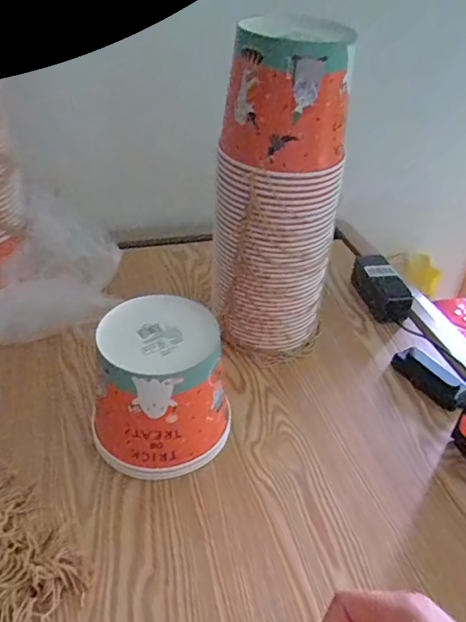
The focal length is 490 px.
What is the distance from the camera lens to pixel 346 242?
3.339 feet

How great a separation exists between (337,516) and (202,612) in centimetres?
17.1

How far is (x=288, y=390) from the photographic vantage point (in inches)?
26.62

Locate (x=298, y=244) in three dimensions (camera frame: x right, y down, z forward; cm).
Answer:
(8.4, -8.5, 63.3)

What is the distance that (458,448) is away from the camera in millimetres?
602

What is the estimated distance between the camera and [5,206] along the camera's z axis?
67.2 centimetres

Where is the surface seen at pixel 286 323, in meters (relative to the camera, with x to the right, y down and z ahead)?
(0.077, 0.018, 0.703)

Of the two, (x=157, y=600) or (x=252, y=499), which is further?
(x=252, y=499)

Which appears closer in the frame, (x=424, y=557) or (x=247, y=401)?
(x=424, y=557)

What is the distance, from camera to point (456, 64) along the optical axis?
1373 millimetres

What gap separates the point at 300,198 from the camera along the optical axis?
23.37 inches

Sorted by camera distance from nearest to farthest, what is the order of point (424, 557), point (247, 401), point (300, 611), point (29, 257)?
point (300, 611), point (424, 557), point (247, 401), point (29, 257)

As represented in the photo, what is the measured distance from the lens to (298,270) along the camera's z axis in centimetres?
66.4

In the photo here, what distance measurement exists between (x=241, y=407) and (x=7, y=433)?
0.284m

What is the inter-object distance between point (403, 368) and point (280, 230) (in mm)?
279

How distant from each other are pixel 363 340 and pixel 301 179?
29.8cm

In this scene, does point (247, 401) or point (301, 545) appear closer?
point (301, 545)

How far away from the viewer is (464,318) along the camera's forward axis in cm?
111.7

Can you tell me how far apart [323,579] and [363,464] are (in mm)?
149

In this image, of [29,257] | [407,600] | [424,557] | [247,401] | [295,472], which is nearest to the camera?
[407,600]

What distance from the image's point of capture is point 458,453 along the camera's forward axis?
599mm

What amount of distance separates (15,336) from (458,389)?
0.598 m

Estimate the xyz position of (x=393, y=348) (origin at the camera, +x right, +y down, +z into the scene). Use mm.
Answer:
(243, 56, 752)
